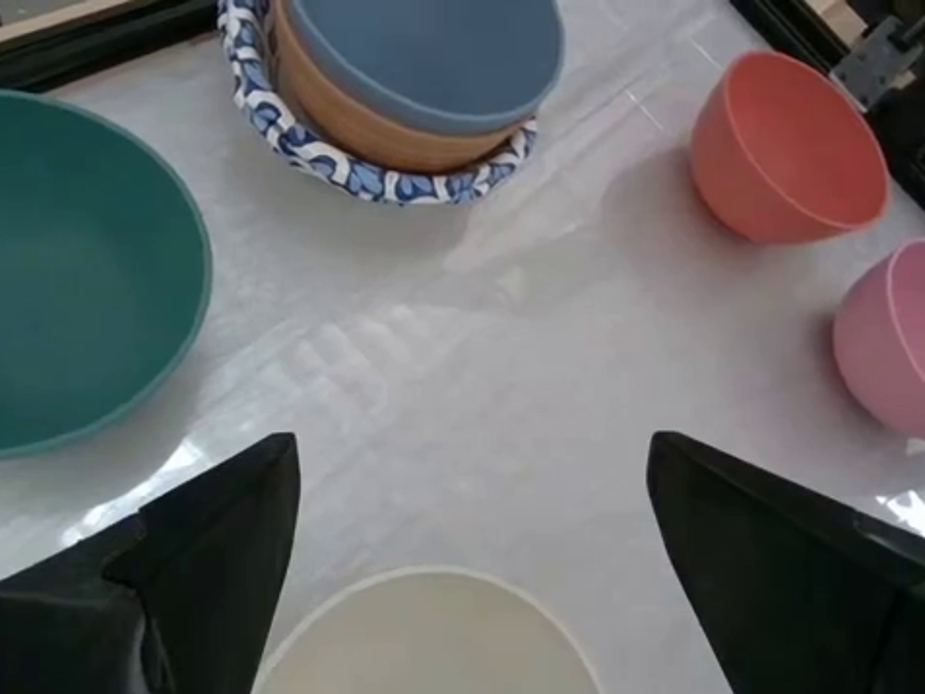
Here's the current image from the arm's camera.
Q: Up or down in the image to point at the blue-patterned white bowl @ (375, 183)?
A: up
Q: How far in front of the end effector tip, along its axis, is the teal bowl @ (4, 258)? Use cm. No need to be exact.
A: around 19cm
Q: Horizontal alignment with the blue-patterned white bowl @ (375, 183) requires moving which way, left or right?
A: left
Q: Test item: indicate whether the teal bowl @ (4, 258) is located left or right of the gripper.
A: left
Q: Tell me whether the jaws would still fall short of the blue-patterned white bowl @ (375, 183) once pushed 12cm along their axis. (Y/N)
A: Y
